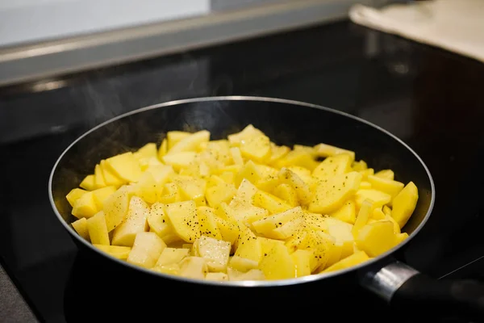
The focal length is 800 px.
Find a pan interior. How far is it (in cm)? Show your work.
Pixel: (234, 121)
Edges: (69, 147), (424, 166)
Span in the image = √((424 − 69)² + (166 − 147)²) = 356 px
Physical span ≈ 26.0 cm
Distance from the camera = focal length × physical span ÷ span in the image = 800 × 26.0 ÷ 356 = 58.4 cm
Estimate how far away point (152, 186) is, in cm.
51.8
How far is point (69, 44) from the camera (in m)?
0.74
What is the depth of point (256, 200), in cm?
50.8
